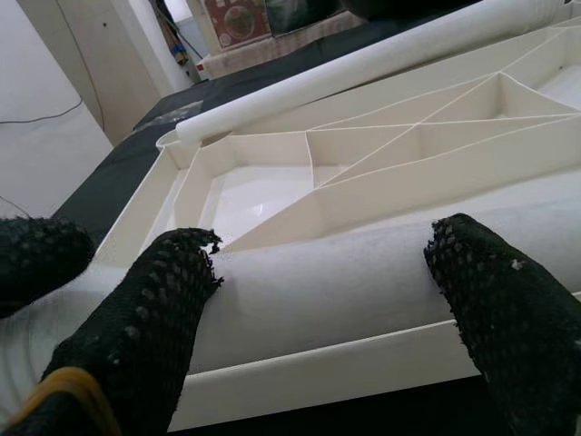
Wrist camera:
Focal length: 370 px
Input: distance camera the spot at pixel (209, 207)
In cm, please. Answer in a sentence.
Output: The camera is separated from the spot at pixel (209, 207) by 31.9 cm.
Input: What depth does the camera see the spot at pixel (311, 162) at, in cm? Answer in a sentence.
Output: From the lens, the spot at pixel (311, 162) is about 29.0 cm away.
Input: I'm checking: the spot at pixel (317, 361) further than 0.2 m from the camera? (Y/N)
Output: N
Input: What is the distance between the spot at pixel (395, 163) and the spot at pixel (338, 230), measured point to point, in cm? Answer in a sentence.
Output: The straight-line distance between the spot at pixel (395, 163) and the spot at pixel (338, 230) is 6.2 cm.
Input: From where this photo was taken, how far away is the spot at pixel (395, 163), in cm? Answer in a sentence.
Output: In camera coordinates, the spot at pixel (395, 163) has a depth of 24.4 cm.
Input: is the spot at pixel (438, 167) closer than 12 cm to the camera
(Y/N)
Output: N
